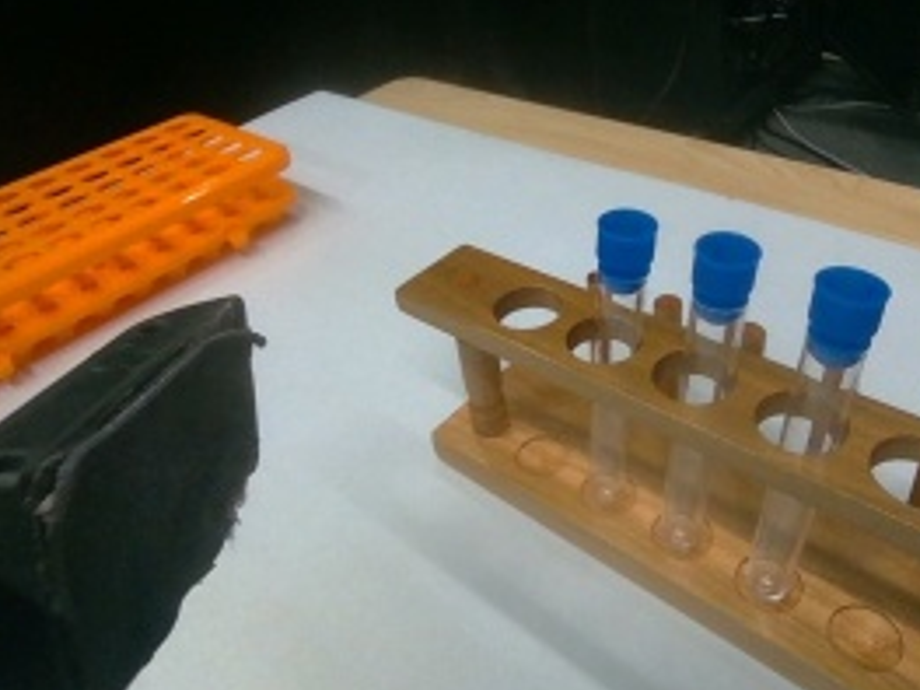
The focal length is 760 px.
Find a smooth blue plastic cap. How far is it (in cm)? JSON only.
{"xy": [729, 253], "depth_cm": 18.4}
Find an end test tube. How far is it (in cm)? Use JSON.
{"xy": [624, 225], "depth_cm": 20.0}
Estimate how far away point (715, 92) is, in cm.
164.1
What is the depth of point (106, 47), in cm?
103.7
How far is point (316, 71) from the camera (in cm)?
144.7
